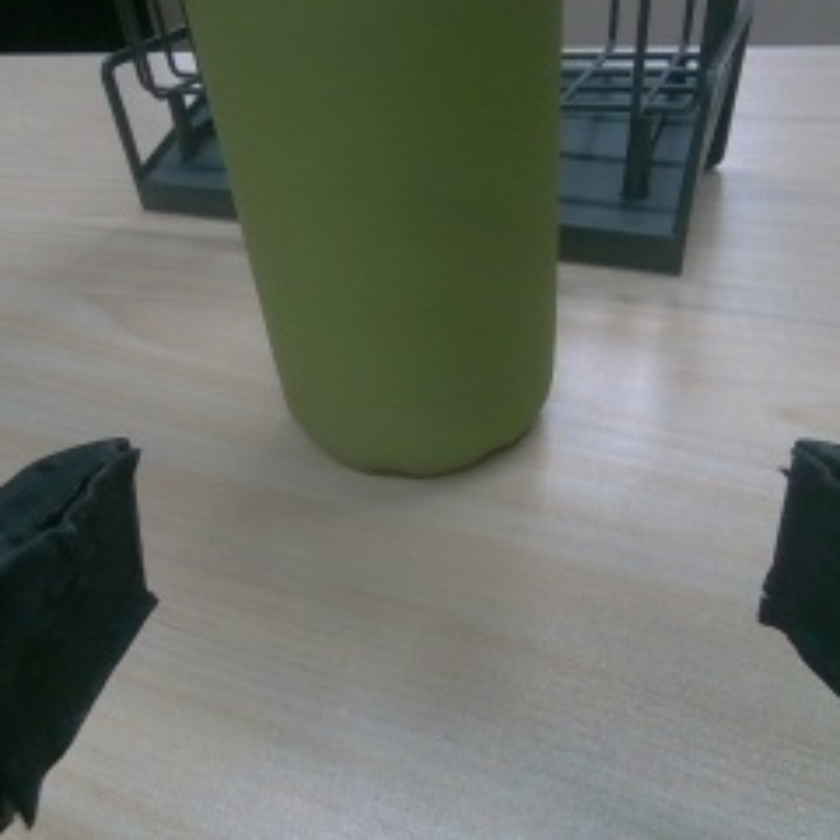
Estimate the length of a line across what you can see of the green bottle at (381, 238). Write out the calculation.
Physical size ≈ 6.8 cm
Edge pixels: (243, 238), (558, 238)
Apparent size = 558 - 243 = 315 px
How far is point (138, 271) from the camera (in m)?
0.289
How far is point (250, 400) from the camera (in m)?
0.219
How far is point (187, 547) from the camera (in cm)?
17.6
